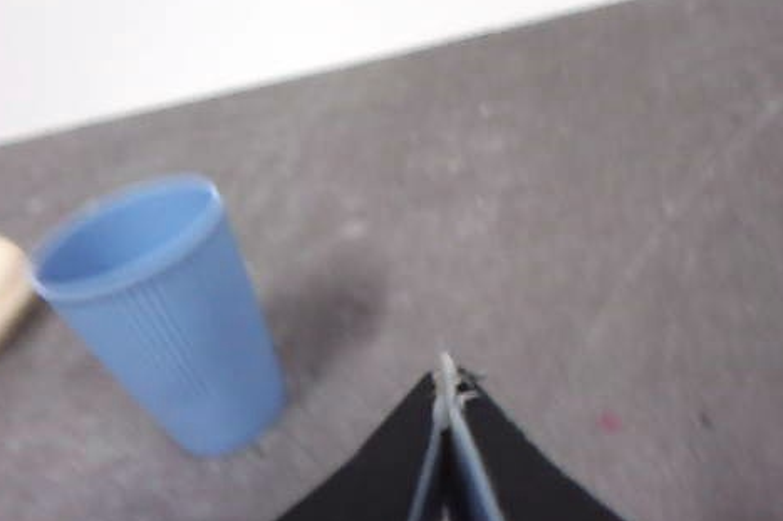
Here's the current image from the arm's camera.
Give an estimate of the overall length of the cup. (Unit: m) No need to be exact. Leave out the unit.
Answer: 0.12
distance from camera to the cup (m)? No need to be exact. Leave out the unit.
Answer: 0.28
